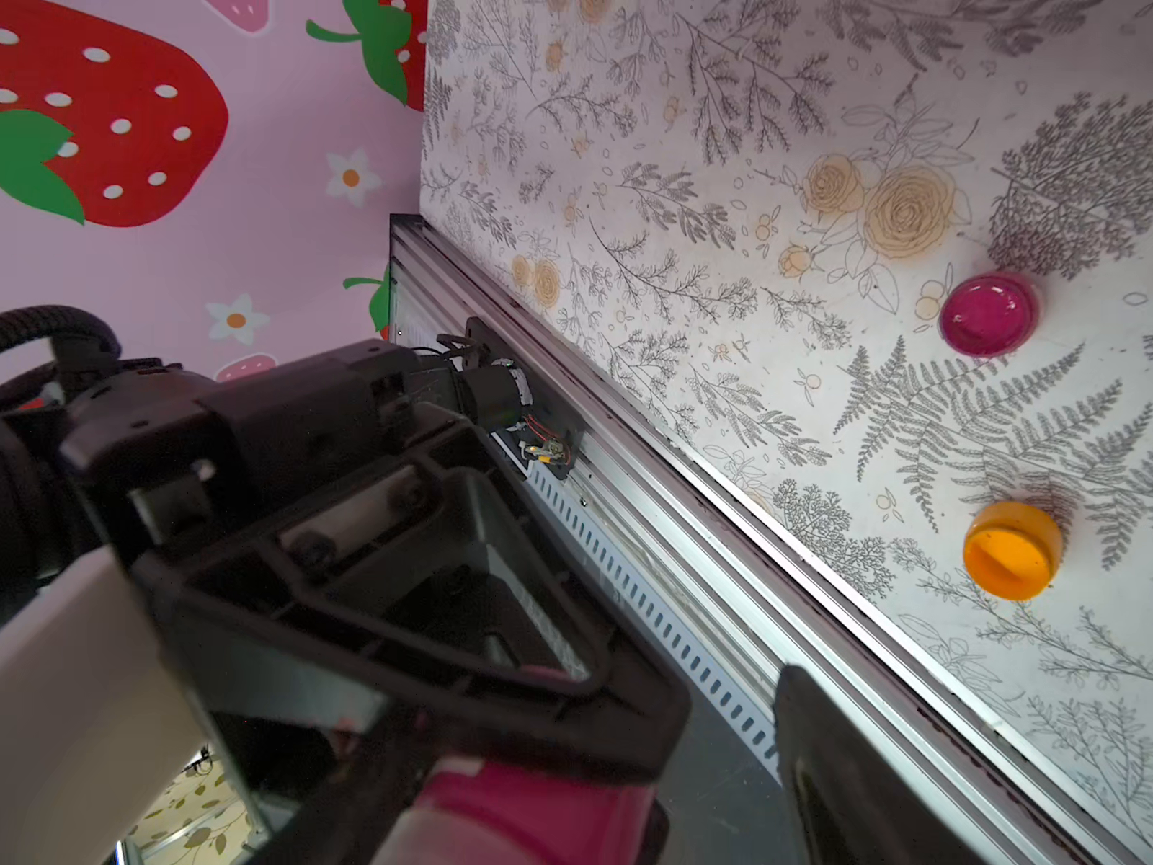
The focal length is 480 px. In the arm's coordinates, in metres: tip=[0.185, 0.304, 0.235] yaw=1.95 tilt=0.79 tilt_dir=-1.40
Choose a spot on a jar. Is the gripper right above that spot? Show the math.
Jar: pixel (545, 813)
Going straight down, the gripper lands at: (924, 426)
Offset right in the image ≈ 0.011 m (measured in the arm's xy plane; from this camera angle, the point appears left of the landing spot)
Offset up in the image ≈ 0.008 m (measured in the arm's xy plane; from this camera angle, the point appears below the landing spot)
Image right, in the arm's axes = (cos(yaw), sin(yaw)) = (cos(1.95), sin(1.95)) = (-0.370, 0.929)
Image up, in the arm's axes = (-sin(yaw), cos(yaw)) = (-0.929, -0.370)
Move = offset right × image right + offset up × image up = 0.011 × (-0.370, 0.929) + 0.008 × (-0.929, -0.370) = (-0.012, 0.007) m
Goal = tip + move = (0.185, 0.304) + (-0.012, 0.007) = (0.173, 0.311) m
Length of the move = √((-0.012)² + 0.007²) = 0.014 m
Lined up (within 0.02 m)? 0.014 < 0.02, so yes
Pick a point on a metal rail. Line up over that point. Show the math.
Metal rail: pixel (711, 525)
Going straight down, the gripper lands at: (924, 426)
Offset right in the image ≈ -0.125 m
Offset up in the image ≈ -0.106 m
Image right, in the arm's axes = (cos(yaw), sin(yaw)) = (cos(1.95), sin(1.95)) = (-0.370, 0.929)
Image up, in the arm's axes = (-sin(yaw), cos(yaw)) = (-0.929, -0.370)
Move = offset right × image right + offset up × image up = -0.125 × (-0.370, 0.929) + (-0.106) × (-0.929, -0.370) = (0.145, -0.077) m
Goal = tip + move = (0.185, 0.304) + (0.145, -0.077) = (0.330, 0.227) m
Length of the move = √(0.145² + (-0.077)²) = 0.164 m
Lined up already (within 0.02 m)? 0.164 ≥ 0.02, so no
